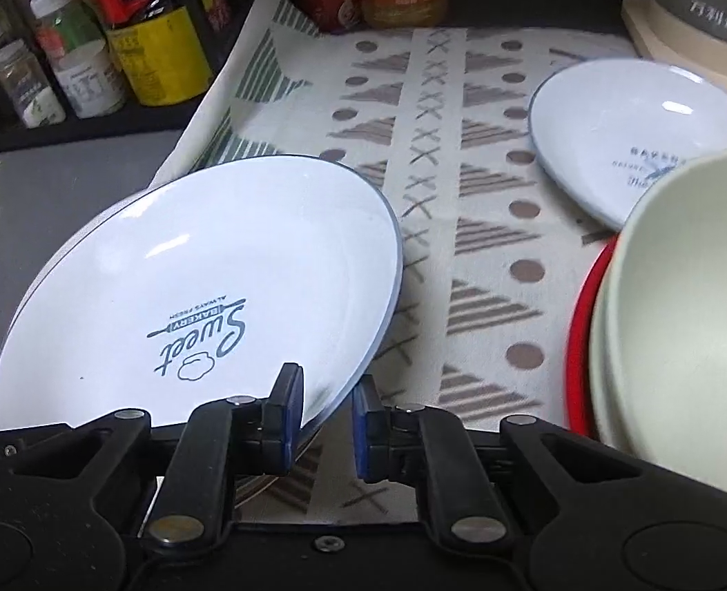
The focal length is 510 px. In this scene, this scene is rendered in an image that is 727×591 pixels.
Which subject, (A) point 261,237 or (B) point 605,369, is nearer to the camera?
(B) point 605,369

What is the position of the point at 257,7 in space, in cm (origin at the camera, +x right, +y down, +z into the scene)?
(-8.3, -22.9, 35.9)

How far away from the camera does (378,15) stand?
0.408m

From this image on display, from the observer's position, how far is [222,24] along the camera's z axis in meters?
0.346

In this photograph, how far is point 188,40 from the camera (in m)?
0.329

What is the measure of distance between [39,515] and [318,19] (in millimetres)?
474

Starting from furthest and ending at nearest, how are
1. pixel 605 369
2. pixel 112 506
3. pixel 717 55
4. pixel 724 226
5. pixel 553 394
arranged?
pixel 717 55
pixel 553 394
pixel 724 226
pixel 605 369
pixel 112 506

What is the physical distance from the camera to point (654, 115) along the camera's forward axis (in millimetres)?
296

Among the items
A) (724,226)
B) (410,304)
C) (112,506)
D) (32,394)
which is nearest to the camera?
(112,506)

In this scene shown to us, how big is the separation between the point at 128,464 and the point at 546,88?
311 millimetres

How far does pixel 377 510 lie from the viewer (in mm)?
199

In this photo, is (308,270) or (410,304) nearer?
(308,270)

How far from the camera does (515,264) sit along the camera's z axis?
0.259m

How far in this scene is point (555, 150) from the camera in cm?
27.8

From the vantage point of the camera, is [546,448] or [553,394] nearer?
[546,448]

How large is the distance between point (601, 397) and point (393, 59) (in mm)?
349

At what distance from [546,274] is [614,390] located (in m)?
0.149

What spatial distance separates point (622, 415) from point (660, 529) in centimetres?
5.9

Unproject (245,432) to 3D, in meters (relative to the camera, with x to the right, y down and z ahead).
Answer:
(-0.023, 0.028, 0.100)

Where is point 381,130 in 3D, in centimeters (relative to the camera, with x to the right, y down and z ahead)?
(1.3, -11.2, 33.8)

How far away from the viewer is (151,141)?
0.387 m

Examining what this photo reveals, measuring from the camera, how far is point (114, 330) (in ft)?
0.712

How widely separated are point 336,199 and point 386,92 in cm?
19.2
